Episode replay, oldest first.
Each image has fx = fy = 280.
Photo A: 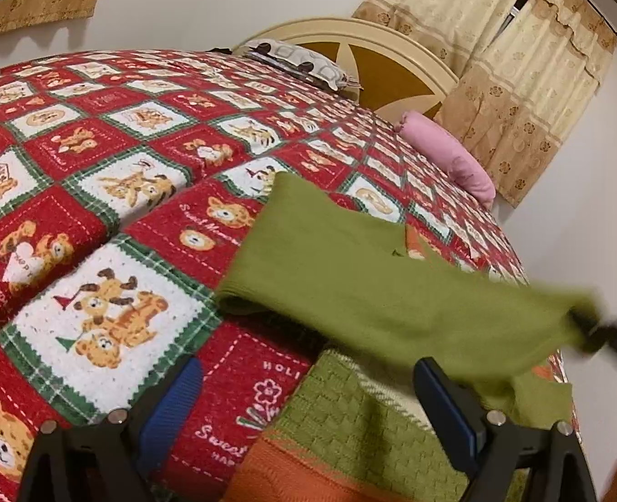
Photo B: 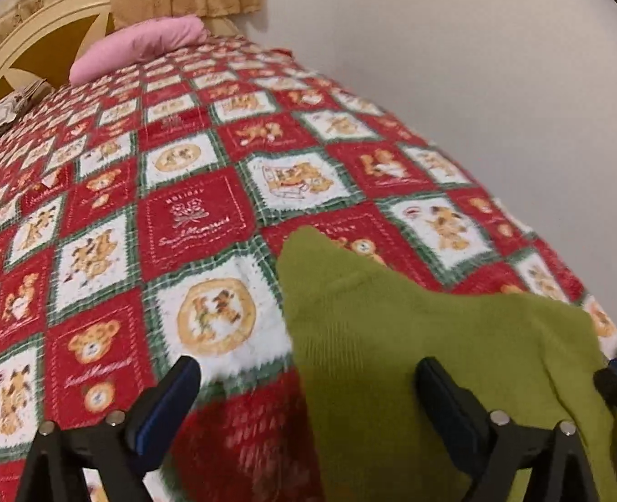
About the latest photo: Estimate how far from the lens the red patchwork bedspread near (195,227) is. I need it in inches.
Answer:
7.6 inches.
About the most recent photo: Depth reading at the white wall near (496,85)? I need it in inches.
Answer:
29.7 inches.
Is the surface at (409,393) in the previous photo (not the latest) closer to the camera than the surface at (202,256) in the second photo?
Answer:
Yes.
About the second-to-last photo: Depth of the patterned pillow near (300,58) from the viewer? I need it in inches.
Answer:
43.7 inches.
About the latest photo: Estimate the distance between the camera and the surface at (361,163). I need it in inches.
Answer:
10.2 inches.
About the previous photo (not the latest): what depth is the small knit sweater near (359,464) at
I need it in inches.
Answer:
3.5 inches.
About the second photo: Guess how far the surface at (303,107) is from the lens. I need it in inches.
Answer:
13.7 inches.
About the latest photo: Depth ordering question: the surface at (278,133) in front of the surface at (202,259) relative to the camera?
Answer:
No.
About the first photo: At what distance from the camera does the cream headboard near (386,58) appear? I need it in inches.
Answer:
49.6 inches.
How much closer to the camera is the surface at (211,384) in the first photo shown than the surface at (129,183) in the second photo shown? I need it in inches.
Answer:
5.4 inches.
